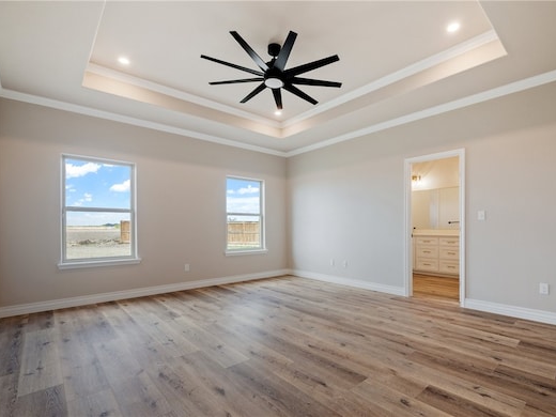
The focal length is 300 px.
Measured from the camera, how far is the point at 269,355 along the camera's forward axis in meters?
2.58

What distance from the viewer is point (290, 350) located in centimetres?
268

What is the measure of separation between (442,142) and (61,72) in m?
4.74

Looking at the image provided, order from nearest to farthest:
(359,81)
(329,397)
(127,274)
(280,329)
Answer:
(329,397) < (280,329) < (359,81) < (127,274)

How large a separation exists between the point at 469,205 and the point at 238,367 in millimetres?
3385

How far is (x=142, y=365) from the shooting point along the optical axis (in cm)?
251

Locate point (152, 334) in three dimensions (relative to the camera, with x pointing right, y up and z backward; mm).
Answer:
(-1278, -1294, -3203)

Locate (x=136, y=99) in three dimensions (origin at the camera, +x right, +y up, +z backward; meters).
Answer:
(-1.87, 1.45, -4.16)

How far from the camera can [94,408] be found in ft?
6.36

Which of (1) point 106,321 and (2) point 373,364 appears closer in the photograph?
(2) point 373,364

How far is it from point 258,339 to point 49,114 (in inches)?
158

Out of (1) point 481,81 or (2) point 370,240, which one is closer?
(1) point 481,81

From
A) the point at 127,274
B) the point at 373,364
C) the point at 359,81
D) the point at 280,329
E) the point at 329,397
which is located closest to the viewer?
the point at 329,397

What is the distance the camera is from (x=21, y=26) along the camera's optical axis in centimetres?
270

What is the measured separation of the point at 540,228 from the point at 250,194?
4.77 m

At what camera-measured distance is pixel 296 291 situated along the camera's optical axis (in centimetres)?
497

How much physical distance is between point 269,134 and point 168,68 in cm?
217

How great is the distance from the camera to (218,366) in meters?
2.43

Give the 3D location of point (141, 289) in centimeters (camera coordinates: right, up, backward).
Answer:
(-211, -126, -489)

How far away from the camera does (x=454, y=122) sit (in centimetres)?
391

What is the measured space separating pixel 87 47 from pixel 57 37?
0.73 feet

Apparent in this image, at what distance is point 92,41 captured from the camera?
9.57ft

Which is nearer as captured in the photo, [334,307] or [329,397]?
[329,397]
